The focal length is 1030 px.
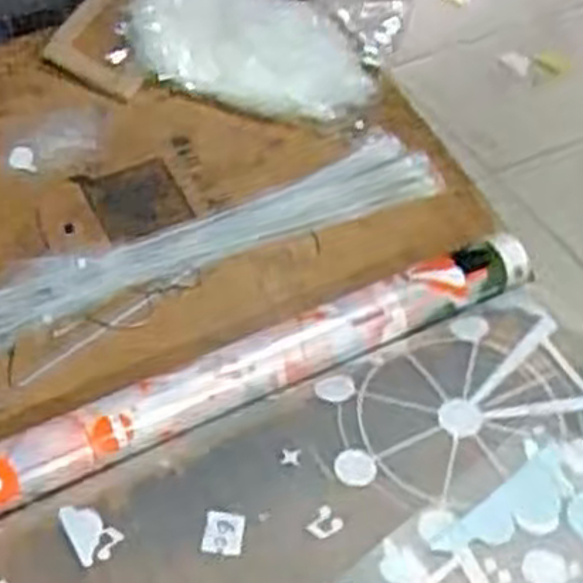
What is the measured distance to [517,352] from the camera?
2.634ft

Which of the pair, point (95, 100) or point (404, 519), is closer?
point (404, 519)

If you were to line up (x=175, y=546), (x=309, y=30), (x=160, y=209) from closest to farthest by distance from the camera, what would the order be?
(x=175, y=546) < (x=160, y=209) < (x=309, y=30)

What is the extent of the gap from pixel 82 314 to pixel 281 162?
24.3cm

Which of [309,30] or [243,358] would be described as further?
[309,30]

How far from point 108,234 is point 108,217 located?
0.056 ft

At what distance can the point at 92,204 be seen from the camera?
0.893 m

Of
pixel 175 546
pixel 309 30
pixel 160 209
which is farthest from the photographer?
pixel 309 30

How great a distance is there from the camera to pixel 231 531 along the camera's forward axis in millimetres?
690

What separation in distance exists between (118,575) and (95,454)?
0.100m

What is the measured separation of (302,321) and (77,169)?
0.863ft

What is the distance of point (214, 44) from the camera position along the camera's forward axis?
0.997 m

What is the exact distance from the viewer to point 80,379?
2.607 ft

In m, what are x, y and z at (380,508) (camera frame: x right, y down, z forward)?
(0.061, 0.149, 0.714)

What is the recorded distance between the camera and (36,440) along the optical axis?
2.344 feet

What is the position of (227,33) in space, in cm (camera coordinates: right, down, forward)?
(-6.2, -24.6, 100.2)

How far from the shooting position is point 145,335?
0.828 m

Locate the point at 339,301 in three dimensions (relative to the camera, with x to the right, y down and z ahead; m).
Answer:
(0.037, 0.008, 0.821)

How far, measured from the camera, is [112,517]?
69.1 centimetres

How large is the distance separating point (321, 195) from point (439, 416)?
25.8cm

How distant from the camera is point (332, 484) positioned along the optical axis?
28.56 inches

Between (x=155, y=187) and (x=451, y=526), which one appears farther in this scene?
(x=155, y=187)

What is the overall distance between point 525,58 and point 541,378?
176.7 centimetres
